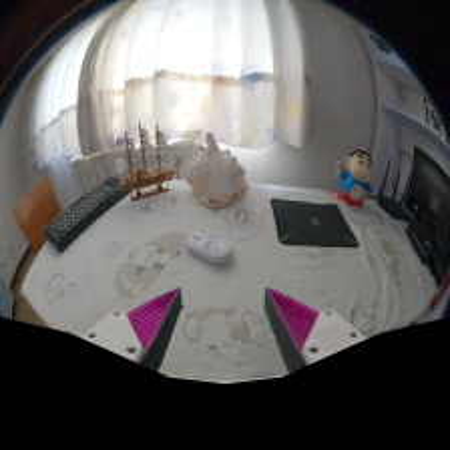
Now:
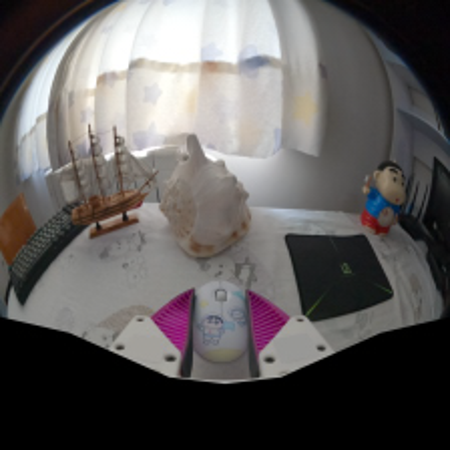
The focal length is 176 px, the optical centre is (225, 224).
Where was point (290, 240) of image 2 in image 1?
[274, 202]
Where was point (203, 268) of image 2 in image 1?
[216, 213]
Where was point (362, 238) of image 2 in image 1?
[334, 206]
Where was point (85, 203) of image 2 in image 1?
[131, 175]
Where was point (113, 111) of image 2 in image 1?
[141, 110]
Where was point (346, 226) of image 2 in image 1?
[321, 198]
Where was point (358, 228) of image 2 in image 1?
[332, 199]
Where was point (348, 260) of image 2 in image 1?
[318, 217]
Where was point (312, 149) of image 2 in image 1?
[297, 142]
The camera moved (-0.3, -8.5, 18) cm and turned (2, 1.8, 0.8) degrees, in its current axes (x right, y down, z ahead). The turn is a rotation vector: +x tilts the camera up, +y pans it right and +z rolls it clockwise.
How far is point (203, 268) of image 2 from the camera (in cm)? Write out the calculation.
Same point in image 1: (216, 213)
Lens distortion: small
With the camera's turn undone = (216, 213) rotated by (-2, -1.8, -0.8) degrees = (210, 219)
Disparity in y = 219 − 268 = -49 px
Pixels from centre = 219 − 224 = -5 px
Depth = (focal length × move down − pixels from centre × move ahead) / disparity = (176 × (-8.5) − (-5) × 18) / (-49) = (-1496 − (-90)) / (-49) = -1406 / (-49) = 28.7 cm
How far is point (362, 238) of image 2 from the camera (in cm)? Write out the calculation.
Same point in image 1: (334, 206)
Lens distortion: too large to triangulate
Depth ≈ 35.8 cm
